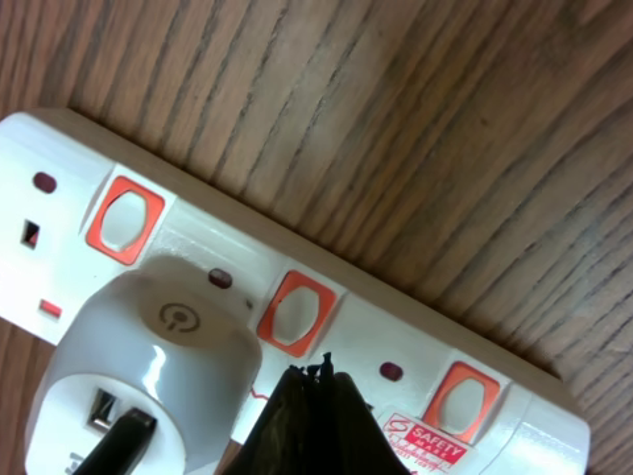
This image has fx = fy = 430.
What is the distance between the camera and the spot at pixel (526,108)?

The spot at pixel (526,108) sits about 11.2 cm away.

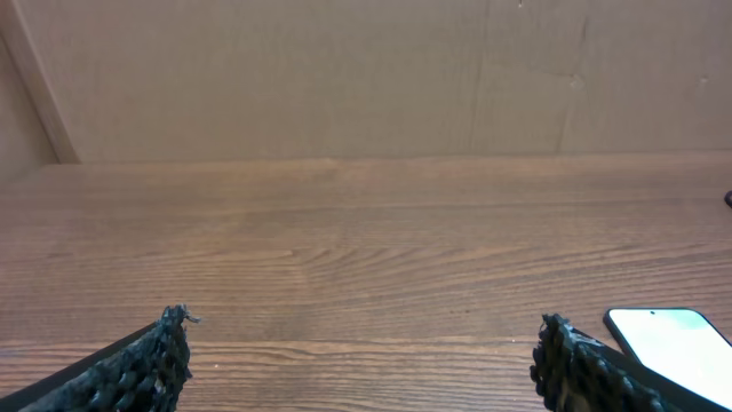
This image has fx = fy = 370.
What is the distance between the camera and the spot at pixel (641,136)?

The spot at pixel (641,136) sits about 60.4 cm away.

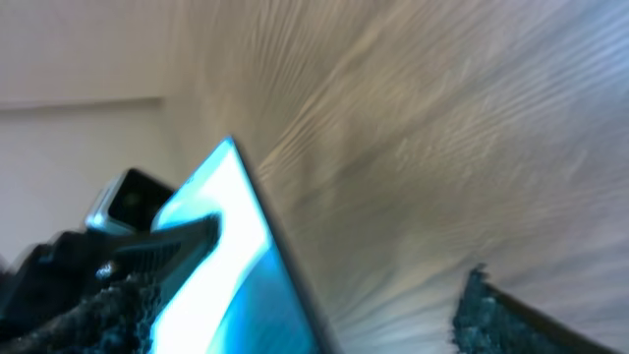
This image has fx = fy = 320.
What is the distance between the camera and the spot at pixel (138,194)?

The spot at pixel (138,194) sits about 21.3 cm away.

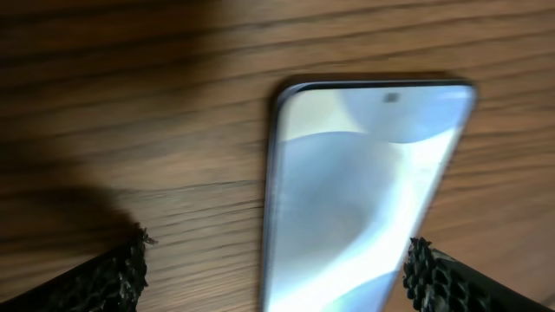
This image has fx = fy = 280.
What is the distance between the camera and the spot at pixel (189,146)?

The spot at pixel (189,146) sits about 8.4 cm away.

